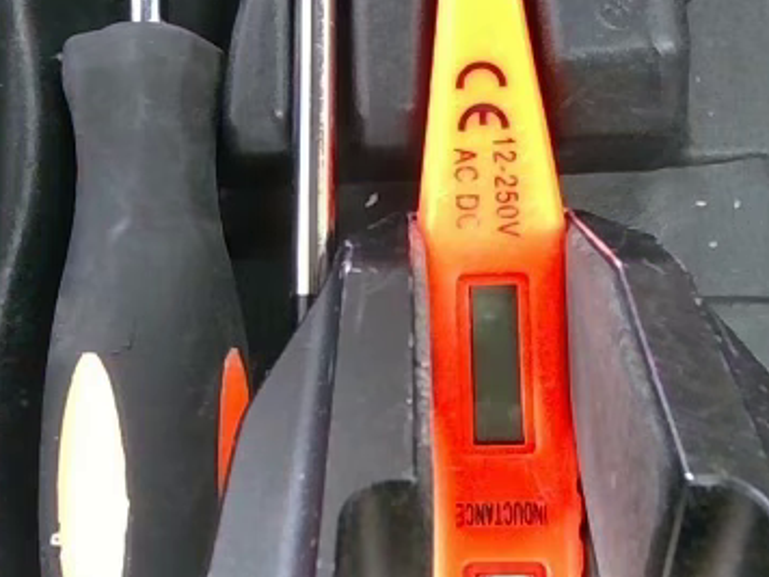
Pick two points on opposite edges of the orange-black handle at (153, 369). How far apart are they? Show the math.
Physical span ≈ 2.2 cm
Edge pixels: (49, 363), (245, 375)
Apparent span = √((245 - 49)² + (375 - 363)²) = 196 px
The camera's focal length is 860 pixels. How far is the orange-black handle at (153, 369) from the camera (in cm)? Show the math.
Depth = focal length × physical span / apparent span = 860 × 2.2 / 196 = 9.7 cm
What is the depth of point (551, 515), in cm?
9.0
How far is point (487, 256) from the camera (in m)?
0.093
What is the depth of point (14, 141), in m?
0.102
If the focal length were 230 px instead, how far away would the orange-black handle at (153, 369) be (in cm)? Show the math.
Depth = focal length × physical span / apparent span = 230 × 2.2 / 196 = 2.6 cm
